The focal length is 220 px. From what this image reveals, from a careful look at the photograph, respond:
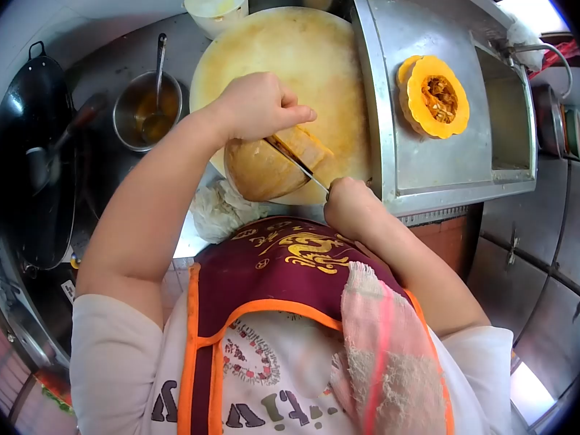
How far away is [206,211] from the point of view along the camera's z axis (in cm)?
42.8

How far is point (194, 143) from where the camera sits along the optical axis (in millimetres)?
187

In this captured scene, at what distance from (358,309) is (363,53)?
39.5cm

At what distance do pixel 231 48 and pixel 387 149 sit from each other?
329 mm

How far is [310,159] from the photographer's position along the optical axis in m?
0.271

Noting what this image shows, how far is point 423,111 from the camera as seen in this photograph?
29.2 centimetres

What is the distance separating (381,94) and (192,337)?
0.413 meters

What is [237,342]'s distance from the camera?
14.4cm

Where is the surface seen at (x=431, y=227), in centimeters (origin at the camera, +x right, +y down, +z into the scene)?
(101.6, 7.8, 137.8)

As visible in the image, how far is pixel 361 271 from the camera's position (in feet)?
0.474

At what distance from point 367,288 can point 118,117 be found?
52.3cm

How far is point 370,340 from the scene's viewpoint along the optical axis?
123 millimetres

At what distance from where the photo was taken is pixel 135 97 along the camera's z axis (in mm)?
327

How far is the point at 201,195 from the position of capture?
430 mm

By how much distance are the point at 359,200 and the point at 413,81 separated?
0.773ft

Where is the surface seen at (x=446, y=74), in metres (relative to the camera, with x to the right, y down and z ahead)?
(0.291, -0.257, 0.269)

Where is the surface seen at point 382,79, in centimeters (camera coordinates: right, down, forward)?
(16.0, -23.3, 30.4)
